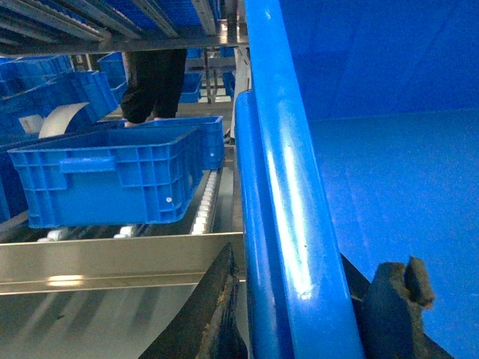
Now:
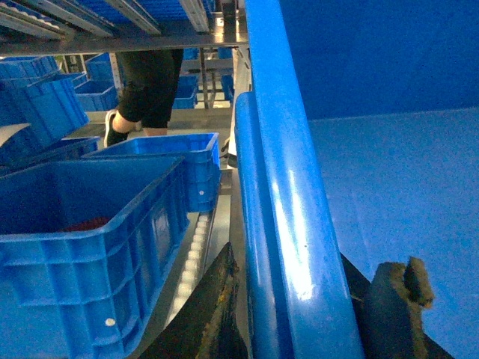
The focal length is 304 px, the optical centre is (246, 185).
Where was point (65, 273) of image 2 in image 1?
[147, 168]
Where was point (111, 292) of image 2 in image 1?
[170, 180]
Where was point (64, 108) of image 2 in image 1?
[102, 95]
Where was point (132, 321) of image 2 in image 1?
[179, 203]
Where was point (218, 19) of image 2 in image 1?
[223, 24]
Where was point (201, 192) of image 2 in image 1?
[212, 154]
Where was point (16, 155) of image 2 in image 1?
[76, 127]
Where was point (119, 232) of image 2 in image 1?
[174, 148]
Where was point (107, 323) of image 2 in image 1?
[167, 200]
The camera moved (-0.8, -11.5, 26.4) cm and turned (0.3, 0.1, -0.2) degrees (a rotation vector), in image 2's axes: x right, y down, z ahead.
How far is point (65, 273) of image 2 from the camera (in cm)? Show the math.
Match in image 1: (147, 168)
Lens distortion: small
With the camera's turn undone = (147, 168) rotated by (-0.3, -0.1, 0.2) degrees = (146, 169)
Parallax in y = 169 - 273 = -104 px
Pixels from centre = 169 - 185 = -16 px
Depth = (focal length · move down - pixels from centre · move ahead) / parallax = (304 · (-11.5) - (-16) · 26.4) / (-104) = (-3496 - (-422.4)) / (-104) = -3073.6 / (-104) = 29.6 cm
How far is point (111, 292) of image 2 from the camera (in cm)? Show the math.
Match in image 1: (170, 180)
Lens distortion: small
With the camera's turn undone = (170, 180) rotated by (-0.3, -0.1, 0.2) degrees = (169, 181)
Parallax in y = 181 - 292 = -111 px
Pixels from centre = 181 - 185 = -4 px
Depth = (focal length · move down - pixels from centre · move ahead) / parallax = (304 · (-11.5) - (-4) · 26.4) / (-111) = (-3496 - (-105.6)) / (-111) = -3390.4 / (-111) = 30.5 cm
